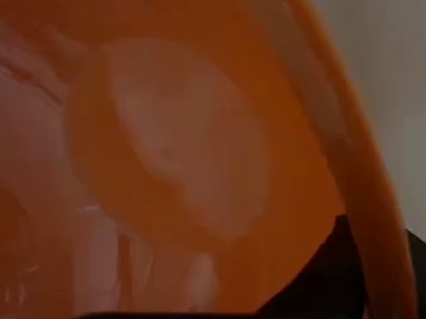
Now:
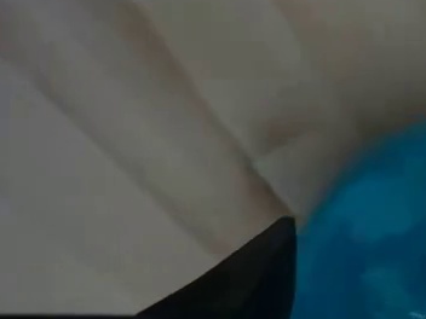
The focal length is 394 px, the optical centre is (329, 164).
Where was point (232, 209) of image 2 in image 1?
out of view
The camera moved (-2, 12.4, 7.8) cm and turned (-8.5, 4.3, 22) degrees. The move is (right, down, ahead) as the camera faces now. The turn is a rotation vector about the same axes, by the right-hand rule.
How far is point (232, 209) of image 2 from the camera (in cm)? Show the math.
In image 1: out of view, so can't triangulate
Estimated depth ≈ 18.1 cm
